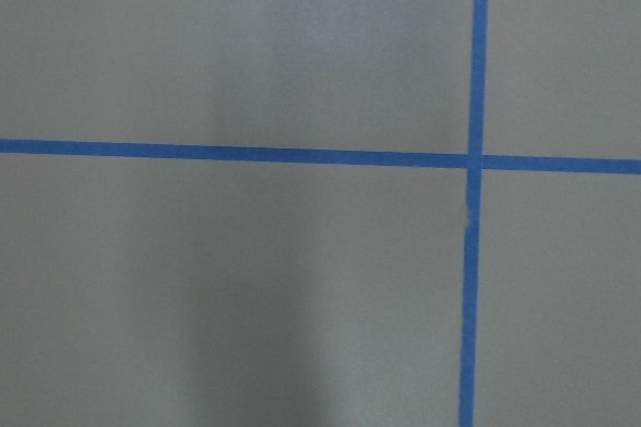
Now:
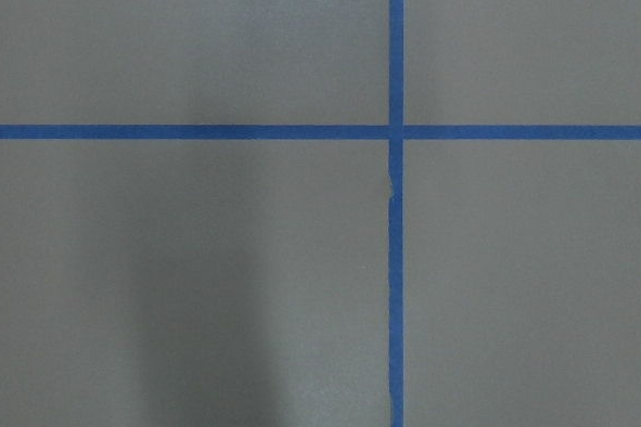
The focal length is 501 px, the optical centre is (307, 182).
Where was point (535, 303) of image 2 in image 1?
[613, 343]
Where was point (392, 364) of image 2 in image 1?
[462, 397]
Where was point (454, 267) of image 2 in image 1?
[531, 301]
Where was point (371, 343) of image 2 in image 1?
[442, 373]
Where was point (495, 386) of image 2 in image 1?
[568, 426]
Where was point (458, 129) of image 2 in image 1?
[539, 161]
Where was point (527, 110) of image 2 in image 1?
[611, 143]
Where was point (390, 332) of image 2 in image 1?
[462, 364]
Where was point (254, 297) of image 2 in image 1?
[325, 320]
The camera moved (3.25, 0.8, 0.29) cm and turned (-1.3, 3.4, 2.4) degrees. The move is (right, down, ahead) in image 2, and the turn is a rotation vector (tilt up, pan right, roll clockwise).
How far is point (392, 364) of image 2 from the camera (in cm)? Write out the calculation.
Same point in image 1: (462, 397)
Lens distortion: small
Corrected for the turn = (462, 397) rotated by (1.3, -3.4, -2.4) degrees = (437, 374)
Disparity in x = 437 - 392 = 45 px
Pixels from centre = 437 - 307 = 130 px
Depth = (focal length · move right - pixels from centre · move ahead) / disparity = (501 · 3.25 - 130 · 0.29) / 45 = (1628.25 - 37.7) / 45 = 1590.55 / 45 = 35.3 cm
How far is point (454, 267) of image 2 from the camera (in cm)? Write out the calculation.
Same point in image 1: (531, 301)
Lens distortion: small
Corrected for the turn = (531, 301) rotated by (1.3, -3.4, -2.4) degrees = (500, 278)
Disparity in x = 500 - 454 = 46 px
Pixels from centre = 500 - 307 = 193 px
Depth = (focal length · move right - pixels from centre · move ahead) / disparity = (501 · 3.25 - 193 · 0.29) / 46 = (1628.25 - 55.97) / 46 = 1572.28 / 46 = 34.2 cm
